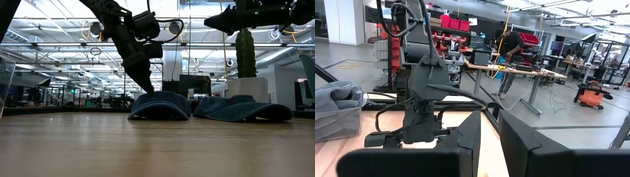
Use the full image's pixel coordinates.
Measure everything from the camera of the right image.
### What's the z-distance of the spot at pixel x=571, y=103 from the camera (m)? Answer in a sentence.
From where the picture was taken, the spot at pixel x=571, y=103 is about 3.65 m away.

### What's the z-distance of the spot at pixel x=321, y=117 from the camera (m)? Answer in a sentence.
From where the picture was taken, the spot at pixel x=321, y=117 is about 0.42 m away.

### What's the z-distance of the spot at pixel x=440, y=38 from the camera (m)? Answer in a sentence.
From where the picture was taken, the spot at pixel x=440, y=38 is about 2.04 m away.

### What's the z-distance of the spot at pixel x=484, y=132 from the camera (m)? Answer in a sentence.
From where the picture was taken, the spot at pixel x=484, y=132 is about 0.61 m away.

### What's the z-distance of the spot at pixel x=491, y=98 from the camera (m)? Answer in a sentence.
From where the picture was taken, the spot at pixel x=491, y=98 is about 3.13 m away.

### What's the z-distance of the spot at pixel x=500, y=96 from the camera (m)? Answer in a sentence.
From where the picture was taken, the spot at pixel x=500, y=96 is about 3.27 m away.

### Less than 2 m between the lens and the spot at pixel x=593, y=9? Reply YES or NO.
NO.

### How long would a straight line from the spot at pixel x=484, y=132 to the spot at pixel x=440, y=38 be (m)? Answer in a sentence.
The straight-line distance between the spot at pixel x=484, y=132 and the spot at pixel x=440, y=38 is 1.70 m.

